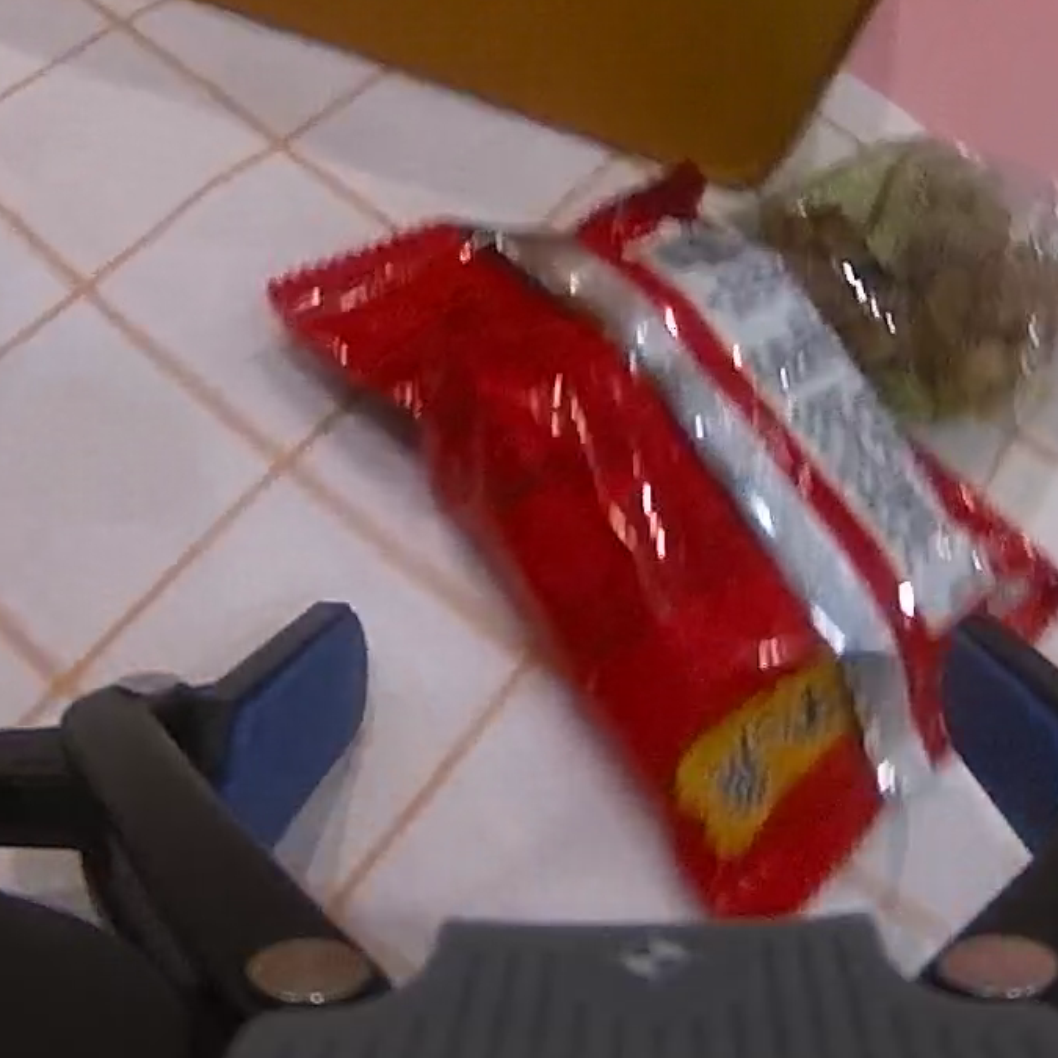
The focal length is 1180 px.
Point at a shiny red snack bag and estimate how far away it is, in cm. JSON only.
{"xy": [750, 572], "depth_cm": 16.5}
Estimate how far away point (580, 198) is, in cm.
23.0
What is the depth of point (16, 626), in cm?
14.8
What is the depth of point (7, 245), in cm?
18.3
